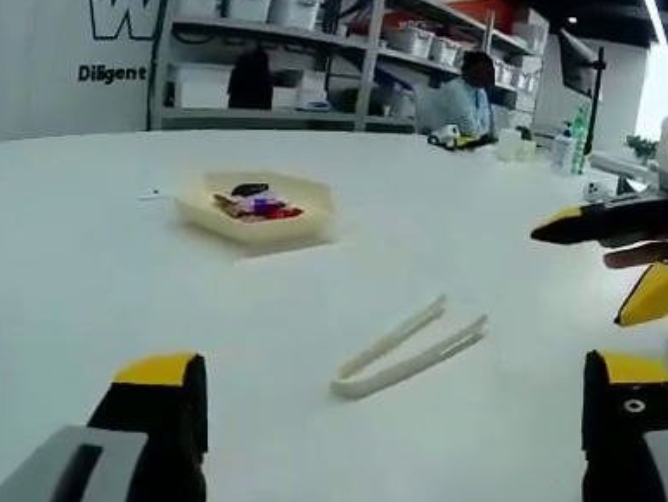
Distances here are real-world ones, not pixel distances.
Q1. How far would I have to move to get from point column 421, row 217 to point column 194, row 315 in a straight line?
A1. 0.378m

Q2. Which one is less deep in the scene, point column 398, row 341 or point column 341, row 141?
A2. Point column 398, row 341

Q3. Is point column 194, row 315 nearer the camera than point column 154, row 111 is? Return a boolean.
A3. True

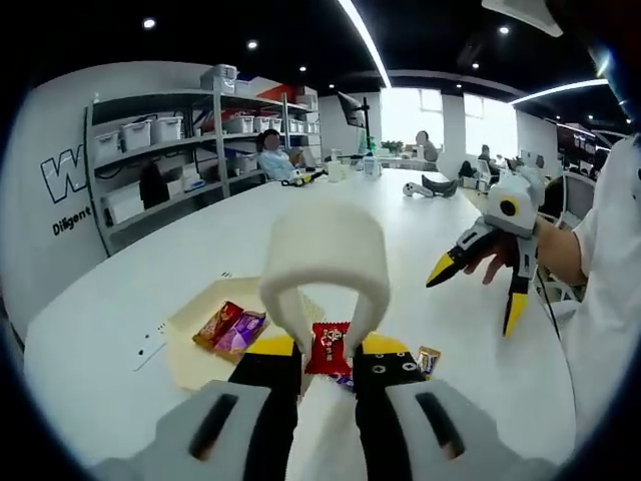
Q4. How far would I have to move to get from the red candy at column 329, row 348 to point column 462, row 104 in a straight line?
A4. 6.273m

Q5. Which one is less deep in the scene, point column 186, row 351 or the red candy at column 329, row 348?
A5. The red candy at column 329, row 348

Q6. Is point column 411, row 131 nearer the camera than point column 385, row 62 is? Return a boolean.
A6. False

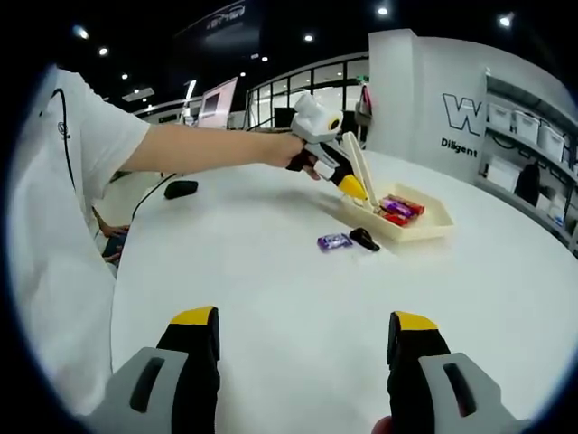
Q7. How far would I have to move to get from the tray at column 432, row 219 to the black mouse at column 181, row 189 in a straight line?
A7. 0.567m

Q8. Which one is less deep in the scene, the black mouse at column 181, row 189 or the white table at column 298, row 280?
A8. The white table

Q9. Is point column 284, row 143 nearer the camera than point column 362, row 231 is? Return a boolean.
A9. False

